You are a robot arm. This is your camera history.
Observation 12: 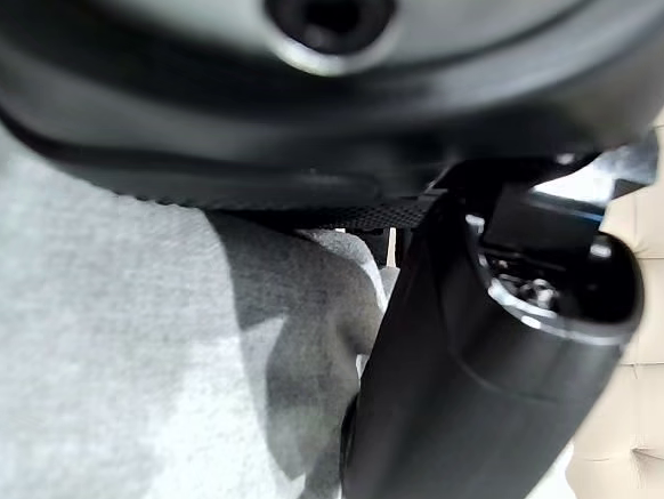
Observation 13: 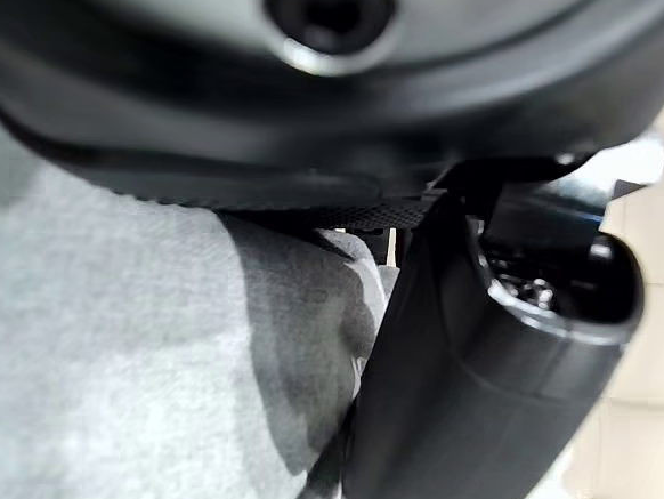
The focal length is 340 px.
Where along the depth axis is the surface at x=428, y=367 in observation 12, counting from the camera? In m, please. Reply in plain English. 0.063 meters or so.
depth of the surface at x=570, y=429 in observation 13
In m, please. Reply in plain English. It's 0.058 meters away.
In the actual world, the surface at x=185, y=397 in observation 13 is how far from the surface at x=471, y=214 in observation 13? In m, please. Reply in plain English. The distance is about 0.066 meters.
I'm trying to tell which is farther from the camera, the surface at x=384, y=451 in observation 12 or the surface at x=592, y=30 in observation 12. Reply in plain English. I'd go with the surface at x=384, y=451 in observation 12.
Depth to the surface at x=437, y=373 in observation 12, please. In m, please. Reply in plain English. Estimated at 0.061 meters.
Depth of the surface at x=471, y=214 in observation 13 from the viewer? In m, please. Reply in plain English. It's 0.060 meters away.
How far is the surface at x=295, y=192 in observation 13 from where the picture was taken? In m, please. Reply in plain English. The depth is 0.066 meters.
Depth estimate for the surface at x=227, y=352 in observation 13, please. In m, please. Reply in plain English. 0.075 meters from the camera.
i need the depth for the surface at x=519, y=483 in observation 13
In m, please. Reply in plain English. Estimated at 0.065 meters.
